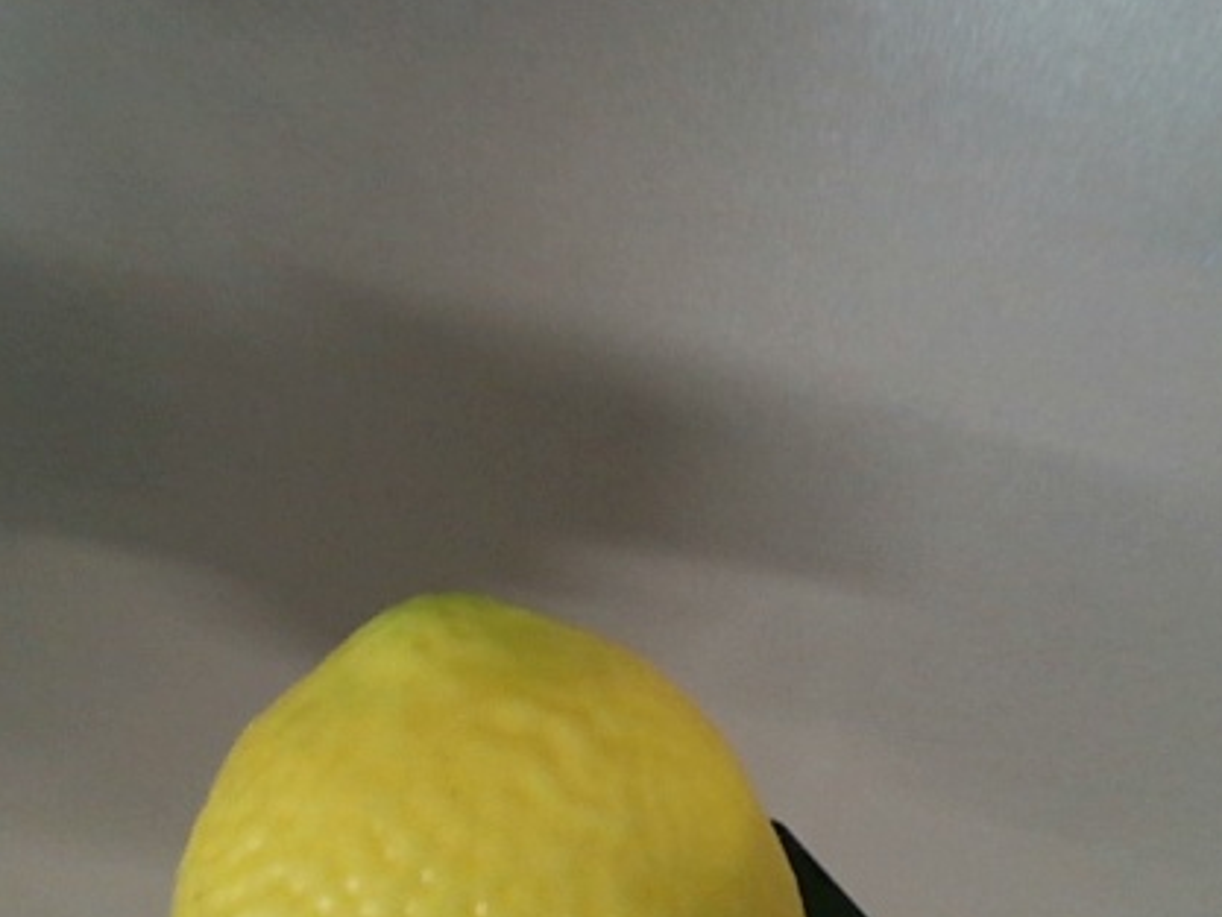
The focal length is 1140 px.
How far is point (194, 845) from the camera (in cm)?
10.8
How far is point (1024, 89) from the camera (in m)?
0.179
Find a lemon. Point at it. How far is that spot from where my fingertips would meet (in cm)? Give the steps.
Where the fingertips would meet: pixel (539, 845), depth ≈ 16.4 cm
Lemon: pixel (484, 897), depth ≈ 9.0 cm
Forward = object depth - fingertip depth = 9.0 - 16.4 = -7.4 cm
Right of the fingertips ≈ 0.0 cm
Down from the fingertips ≈ -2.2 cm
Straight-line distance = sqrt(forward^2 + right^2 + down^2) = sqrt((-7.4)^2 + 0.0^2 + (-2.2)^2) = 7.7 cm
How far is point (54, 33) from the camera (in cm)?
18.0
